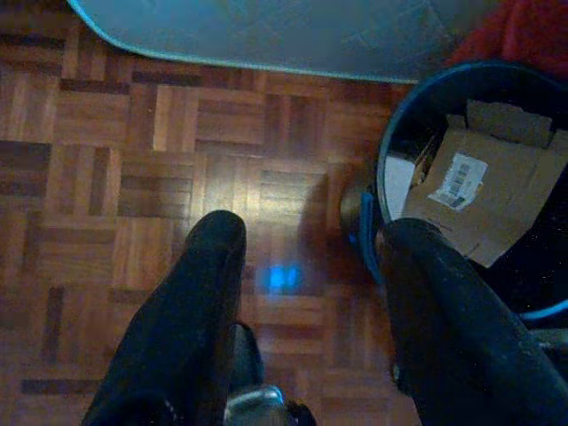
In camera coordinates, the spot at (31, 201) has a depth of 0.61 m.
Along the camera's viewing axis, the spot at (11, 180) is 0.61 m out.
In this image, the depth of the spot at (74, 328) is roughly 0.60 m.
